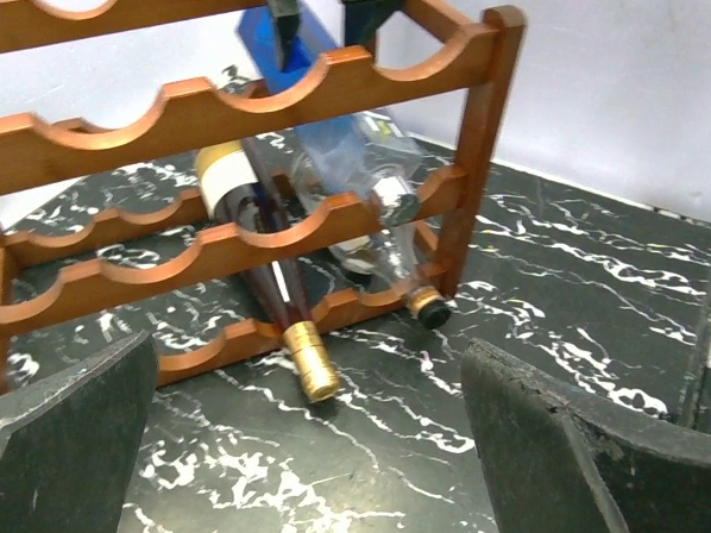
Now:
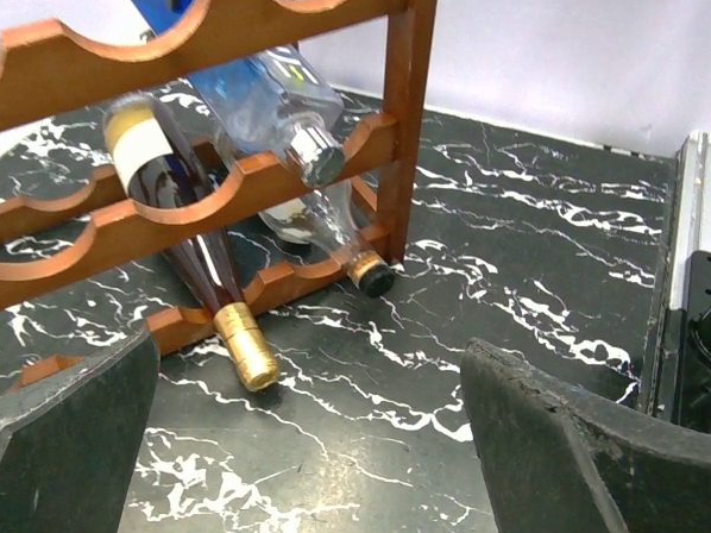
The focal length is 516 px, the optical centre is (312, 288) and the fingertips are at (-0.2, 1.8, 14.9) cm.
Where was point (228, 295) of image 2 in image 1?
[298, 314]
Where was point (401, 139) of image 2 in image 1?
[467, 190]
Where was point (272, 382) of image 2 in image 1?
[331, 396]
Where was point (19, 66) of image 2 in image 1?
[173, 111]
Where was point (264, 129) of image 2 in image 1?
[350, 173]
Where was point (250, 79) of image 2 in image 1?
[345, 131]
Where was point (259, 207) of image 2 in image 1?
[337, 239]
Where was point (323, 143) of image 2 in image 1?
[403, 190]
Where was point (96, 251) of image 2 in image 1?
[197, 264]
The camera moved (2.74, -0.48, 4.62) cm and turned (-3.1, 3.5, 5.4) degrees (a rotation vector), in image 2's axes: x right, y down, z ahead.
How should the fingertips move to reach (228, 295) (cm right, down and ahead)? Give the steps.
Same point in image 1: (298, 314)
Lens distortion: small
Corrected for the turn = (298, 314) rotated by (3.1, -3.5, -5.4) degrees = (268, 289)
Parallax in x = 268 - 228 = 40 px
Pixels from centre = 268 - 312 = -44 px
Depth = (focal length · move right - pixels from centre · move ahead) / parallax = (516 · 2.74 - (-44) · 4.62) / 40 = (1413.84 - (-203.28)) / 40 = 1617.12 / 40 = 40.4 cm
Right of the camera = (x - centre x) · depth / focal length = (228 - 312) · 40.4 / 516 = -6.6 cm
Down from the camera = (y - centre y) · depth / focal length = (295 - 288) · 40.4 / 516 = 0.5 cm
Offset = (right, down, depth) - fingertips = (-6.6, 0.5, 40.4) - (-0.2, 1.8, 14.9) = (-6.4, -1.3, 25.5) cm
Would closing now pinch that exact spot? no
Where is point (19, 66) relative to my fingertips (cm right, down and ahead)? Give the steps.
Same point in image 1: (173, 111)
Lens distortion: small
Corrected for the turn = (173, 111) rotated by (3.1, -3.5, -5.4) degrees = (117, 91)
Parallax in x = 117 - 19 = 98 px
Pixels from centre = 117 - 312 = -195 px
Depth = (focal length · move right - pixels from centre · move ahead) / parallax = (516 · 2.74 - (-195) · 4.62) / 98 = (1413.84 - (-900.9)) / 98 = 2314.74 / 98 = 23.6 cm
Right of the camera ≈ -13.6 cm
Down from the camera ≈ -10.3 cm
Offset = (right, down, depth) - fingertips = (-13.6, -10.3, 23.6) - (-0.2, 1.8, 14.9) = (-13.4, -12.1, 8.7) cm
Would closing now pinch that exact spot? no
